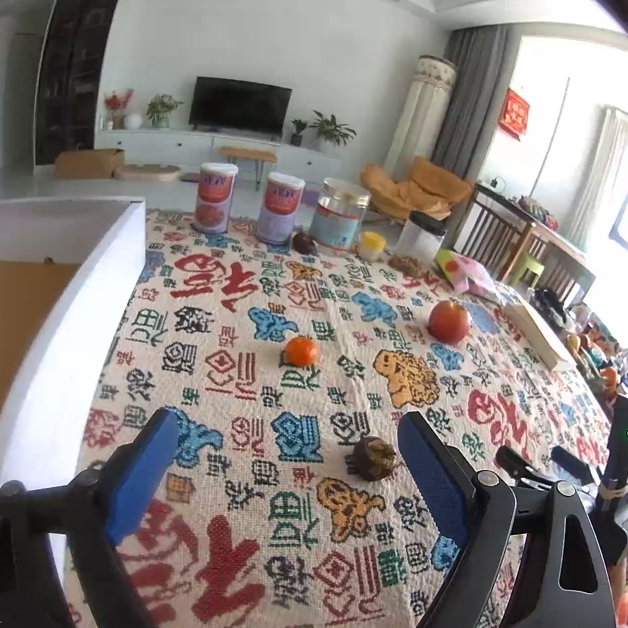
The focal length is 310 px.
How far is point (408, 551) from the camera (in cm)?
19.4
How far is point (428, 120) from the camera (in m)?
2.061
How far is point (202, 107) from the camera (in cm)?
216.4
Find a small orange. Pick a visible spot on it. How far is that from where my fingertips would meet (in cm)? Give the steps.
Where the fingertips would meet: pixel (285, 410), depth ≈ 13.1 cm
Small orange: pixel (302, 352), depth ≈ 32.0 cm
Ahead = object depth − fingertip depth = 32.0 − 13.1 = 18.9 cm
Right of the fingertips ≈ 1.7 cm
Down from the fingertips ≈ -1.2 cm
Distance = √(ahead² + right² + down²) = √(18.9² + 1.7² + (-1.2)²) = 19.0 cm
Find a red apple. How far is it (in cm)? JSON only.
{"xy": [448, 320], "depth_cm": 40.7}
